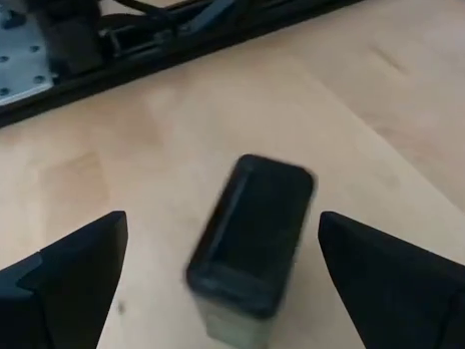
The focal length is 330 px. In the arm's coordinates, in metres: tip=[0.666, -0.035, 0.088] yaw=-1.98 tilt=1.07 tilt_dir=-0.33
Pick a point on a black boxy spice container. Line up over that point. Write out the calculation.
Black boxy spice container: pixel (253, 239)
Going straight down, the gripper lands at: (223, 230)
Gap right in the picture ~ 0.010 m
Gap up in the picture ~ -0.005 m
Picture right, in the arm's axes = (cos(yaw), sin(yaw)) = (cos(-1.98), sin(-1.98)) = (-0.398, -0.917)
Picture up, in the arm's axes = (-sin(yaw), cos(yaw)) = (0.917, -0.398)
Move = gap right * picture right + gap up * picture up = 0.010 * (-0.398, -0.917) + (-0.005) * (0.917, -0.398) = (-0.009, -0.007) m
New position = tip + move = (0.666, -0.035) + (-0.009, -0.007) = (0.657, -0.042) m
Length of the move = sqrt((-0.009)**2 + (-0.007)**2) = 0.011 m
Lined up to begin with (within 0.02 m)? 0.011 < 0.02, so yes
